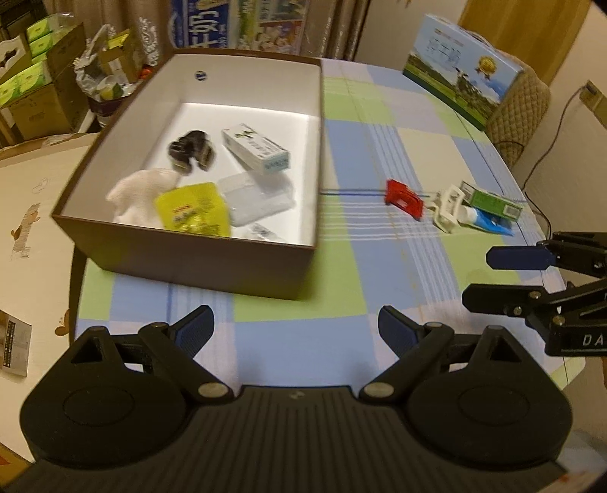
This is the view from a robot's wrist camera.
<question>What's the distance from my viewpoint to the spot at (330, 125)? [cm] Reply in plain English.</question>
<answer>Approximately 46.3 cm.</answer>
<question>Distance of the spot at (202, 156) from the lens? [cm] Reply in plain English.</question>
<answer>I'd estimate 35.1 cm.</answer>
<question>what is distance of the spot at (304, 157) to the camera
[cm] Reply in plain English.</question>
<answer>Estimated at 40.7 cm.</answer>
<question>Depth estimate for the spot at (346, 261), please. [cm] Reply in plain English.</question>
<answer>About 33.4 cm.</answer>
